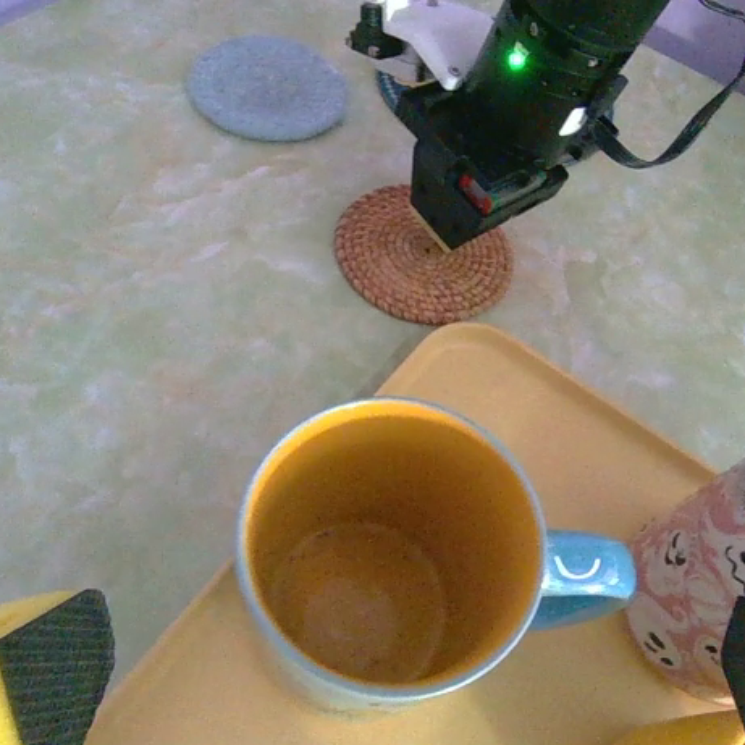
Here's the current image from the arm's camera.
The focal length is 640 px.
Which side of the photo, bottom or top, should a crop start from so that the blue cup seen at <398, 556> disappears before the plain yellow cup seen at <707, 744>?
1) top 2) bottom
1)
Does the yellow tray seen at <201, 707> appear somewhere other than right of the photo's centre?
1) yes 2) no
1)
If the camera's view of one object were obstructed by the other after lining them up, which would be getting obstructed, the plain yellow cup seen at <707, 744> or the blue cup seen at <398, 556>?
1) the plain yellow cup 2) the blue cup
2)
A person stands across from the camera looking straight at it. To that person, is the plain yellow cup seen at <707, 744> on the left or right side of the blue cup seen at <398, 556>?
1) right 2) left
2)
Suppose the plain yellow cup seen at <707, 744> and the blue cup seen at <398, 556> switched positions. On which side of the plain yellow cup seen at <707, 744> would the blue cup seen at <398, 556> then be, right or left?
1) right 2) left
1)
